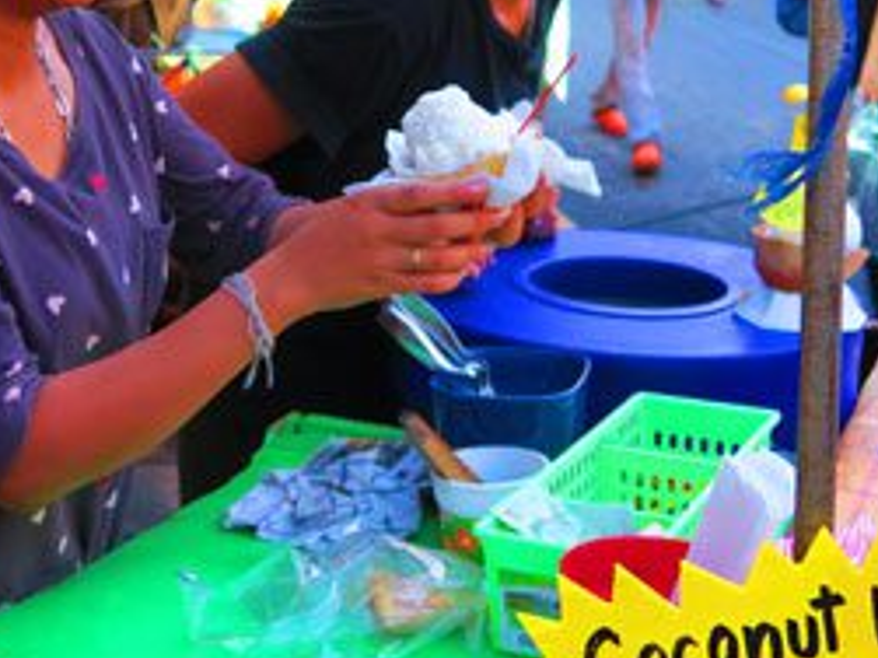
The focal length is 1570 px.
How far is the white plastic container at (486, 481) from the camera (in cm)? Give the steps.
Opposite edges: (440, 516), (530, 449)
Physical span ~ 12.8 cm
Apparent span = sqrt((530 - 440)**2 + (516 - 449)**2) = 112 px
Distance = focal length * physical span / apparent span = 1570 * 12.8 / 112 = 179.4 cm
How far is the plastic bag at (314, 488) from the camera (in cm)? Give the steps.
Opposite edges: (225, 512), (426, 494)
Physical span ~ 24.1 cm
Apparent span = sqrt((426 - 225)**2 + (512 - 494)**2) = 202 px
Distance = focal length * physical span / apparent span = 1570 * 24.1 / 202 = 187.3 cm
